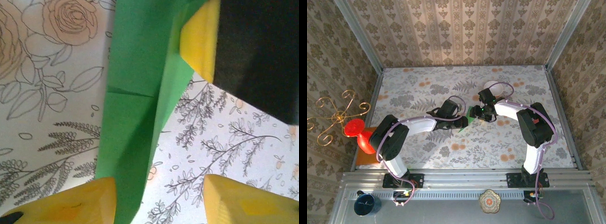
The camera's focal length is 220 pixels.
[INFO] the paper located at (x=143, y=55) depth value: 5 inches.
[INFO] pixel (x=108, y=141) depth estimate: 5 inches.
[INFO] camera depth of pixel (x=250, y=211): 3 inches.
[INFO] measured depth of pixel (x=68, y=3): 4 inches.
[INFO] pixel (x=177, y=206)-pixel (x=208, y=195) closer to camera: Pixel (x=208, y=195).
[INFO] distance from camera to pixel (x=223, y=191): 3 inches.
